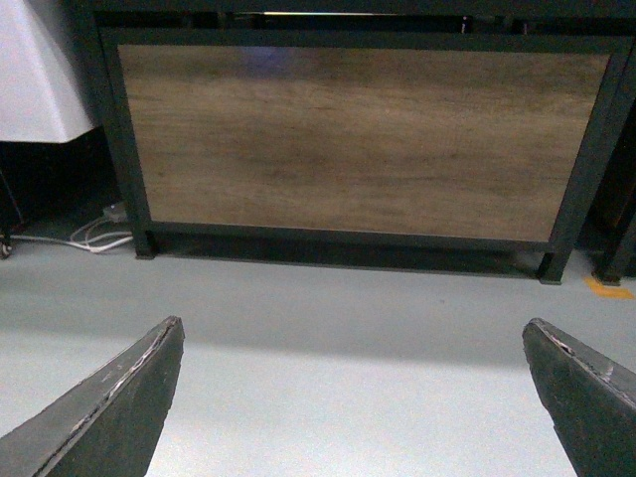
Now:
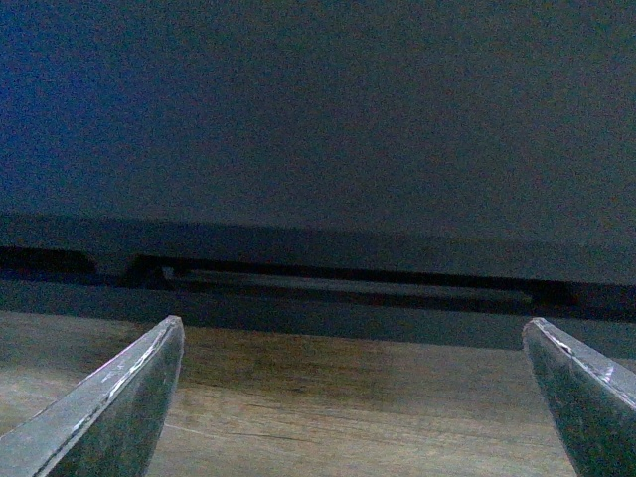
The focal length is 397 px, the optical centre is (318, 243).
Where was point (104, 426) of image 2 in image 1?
on the gripper
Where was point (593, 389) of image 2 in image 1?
on the gripper
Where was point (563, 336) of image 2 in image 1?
on the gripper
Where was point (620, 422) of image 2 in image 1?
on the gripper
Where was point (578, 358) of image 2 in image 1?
on the gripper
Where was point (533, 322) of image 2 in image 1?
on the gripper
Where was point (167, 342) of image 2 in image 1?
on the gripper
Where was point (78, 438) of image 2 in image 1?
on the gripper
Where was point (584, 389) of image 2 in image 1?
on the gripper
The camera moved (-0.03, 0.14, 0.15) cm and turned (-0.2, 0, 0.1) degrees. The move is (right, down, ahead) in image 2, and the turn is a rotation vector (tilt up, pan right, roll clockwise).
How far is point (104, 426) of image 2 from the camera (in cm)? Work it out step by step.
Same point in image 1: it moves with the camera, so can't triangulate
Estimated depth ≈ 7.0 cm
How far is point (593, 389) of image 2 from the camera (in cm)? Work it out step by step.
Same point in image 1: it moves with the camera, so can't triangulate
Estimated depth ≈ 7.9 cm
